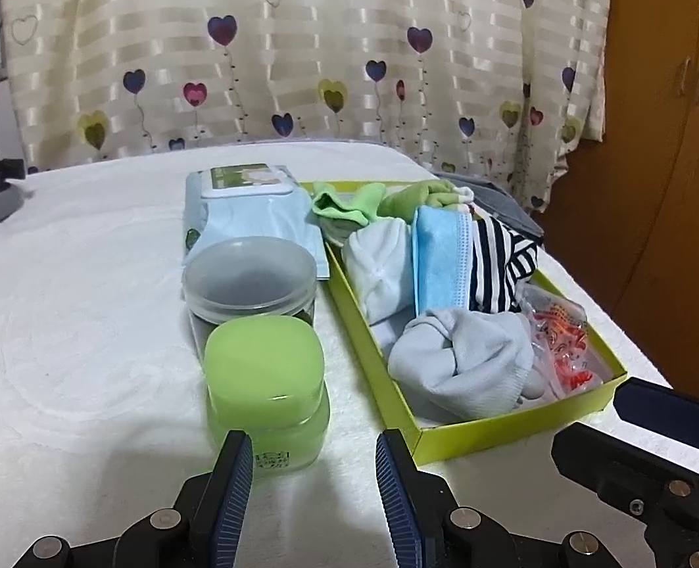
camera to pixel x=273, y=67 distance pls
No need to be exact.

67 centimeters.

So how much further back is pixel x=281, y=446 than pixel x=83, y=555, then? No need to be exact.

9 centimeters.

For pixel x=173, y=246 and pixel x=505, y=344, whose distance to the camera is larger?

Pixel x=173, y=246.

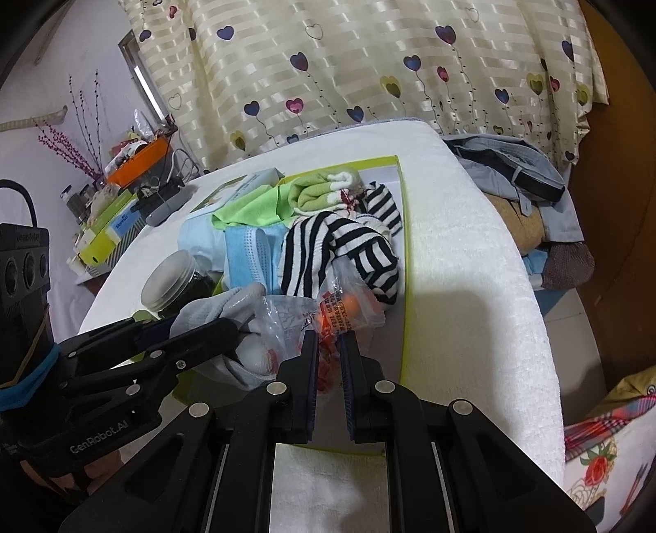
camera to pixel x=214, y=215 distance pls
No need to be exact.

21 centimeters.

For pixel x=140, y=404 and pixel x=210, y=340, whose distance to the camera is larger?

Pixel x=210, y=340.

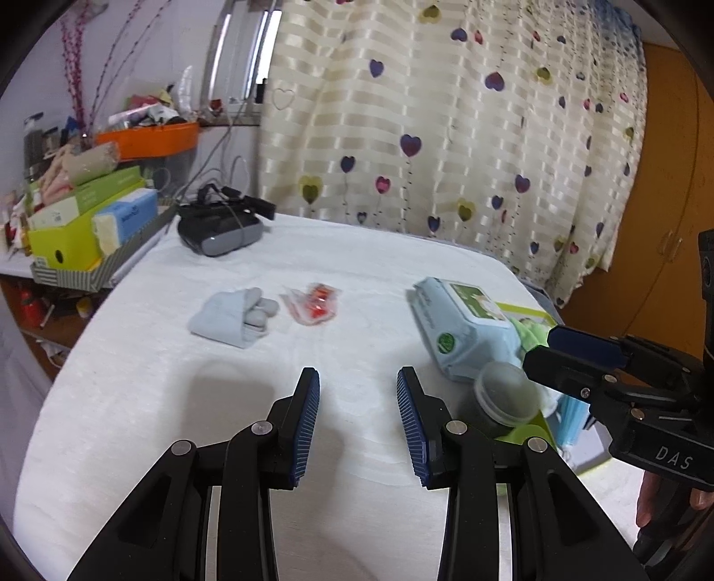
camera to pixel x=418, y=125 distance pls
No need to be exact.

61 centimeters.

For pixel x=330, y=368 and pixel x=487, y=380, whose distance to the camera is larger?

Pixel x=330, y=368.

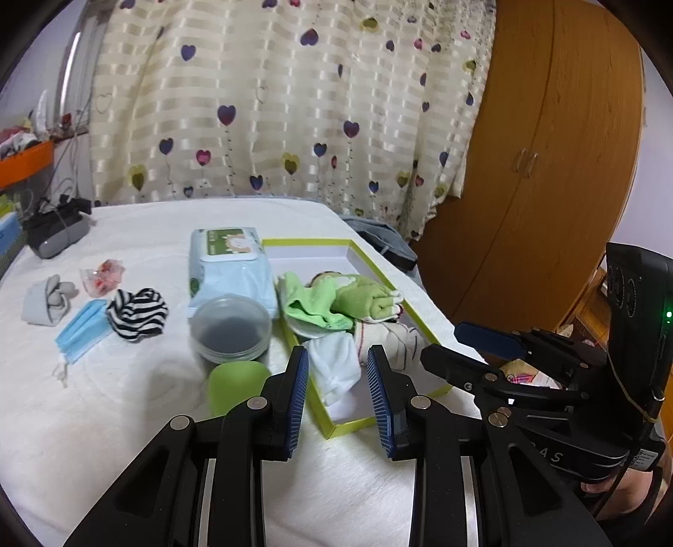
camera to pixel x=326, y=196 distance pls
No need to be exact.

90 centimeters.

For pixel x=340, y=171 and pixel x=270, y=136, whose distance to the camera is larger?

Pixel x=340, y=171.

